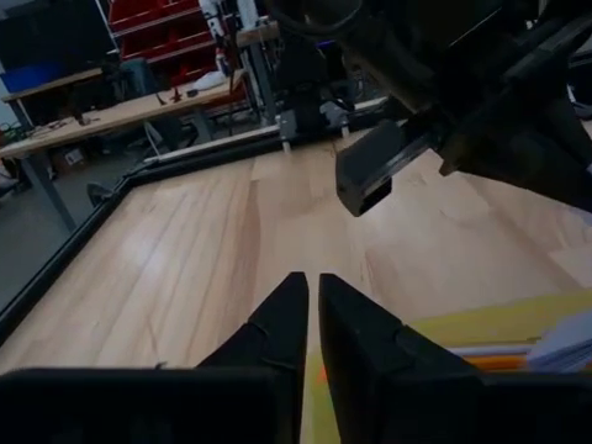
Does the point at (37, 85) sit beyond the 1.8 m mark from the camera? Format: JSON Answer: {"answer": true}
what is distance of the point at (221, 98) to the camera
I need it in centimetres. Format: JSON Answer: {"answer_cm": 221.4}
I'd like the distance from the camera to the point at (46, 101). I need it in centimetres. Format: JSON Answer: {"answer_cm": 376.6}
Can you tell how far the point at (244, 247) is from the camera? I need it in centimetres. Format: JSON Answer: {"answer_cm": 45.6}
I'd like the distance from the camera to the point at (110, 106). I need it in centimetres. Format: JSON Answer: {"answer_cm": 298.6}
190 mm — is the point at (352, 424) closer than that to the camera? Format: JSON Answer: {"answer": true}
